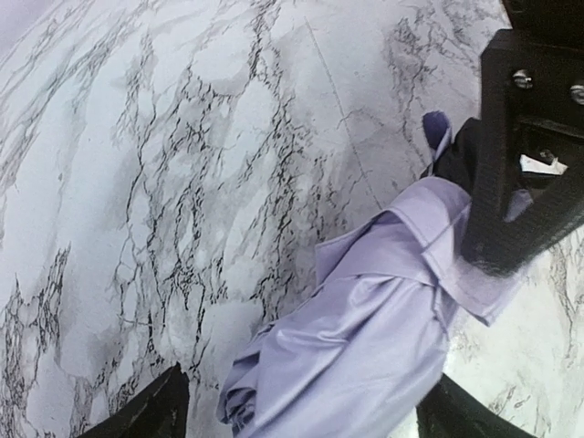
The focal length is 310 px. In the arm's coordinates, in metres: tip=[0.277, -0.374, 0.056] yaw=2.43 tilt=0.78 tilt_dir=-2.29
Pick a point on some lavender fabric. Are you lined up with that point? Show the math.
Lavender fabric: at (345, 365)
Spot straight below the gripper: (300, 385)
Gap right in the picture ~ 0.011 m
Gap up in the picture ~ 0.010 m
Picture right, in the arm's axes = (cos(yaw), sin(yaw)) = (cos(2.43), sin(2.43)) = (-0.757, 0.653)
Picture up, in the arm's axes = (-sin(yaw), cos(yaw)) = (-0.653, -0.757)
Move = gap right * picture right + gap up * picture up = 0.011 * (-0.757, 0.653) + 0.010 * (-0.653, -0.757) = (-0.015, 0.000) m
New position = tip + move = (0.277, -0.374) + (-0.015, 0.000) = (0.262, -0.374) m
Distance to move = sqrt((-0.015)**2 + 0.000**2) = 0.015 m
Lined up (within 0.02 m)? 0.015 < 0.02, so yes
